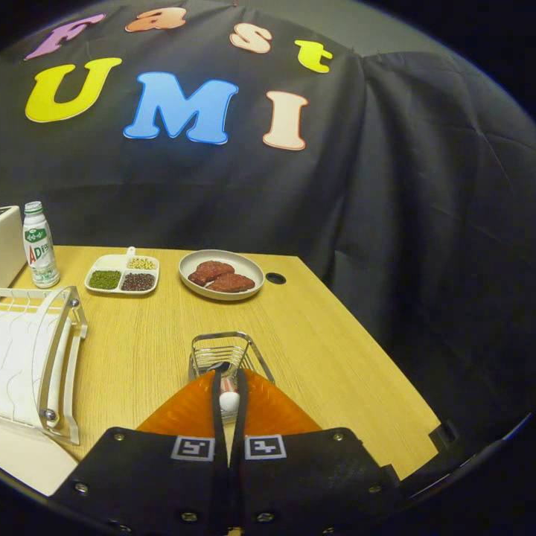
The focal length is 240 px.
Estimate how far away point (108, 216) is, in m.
0.714
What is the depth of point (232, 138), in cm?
69.9
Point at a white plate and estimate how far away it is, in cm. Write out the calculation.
Position in the image: (245, 266)
Endpoints: (179, 266), (262, 283)
Size in pixels = sqrt((262 - 179)^2 + (283 - 266)^2) = 85 px
Real size: about 20.5 cm
Depth = focal length * real size / size in pixels = 240 * 20.5 / 85 = 57.9 cm
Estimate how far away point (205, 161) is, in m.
0.721
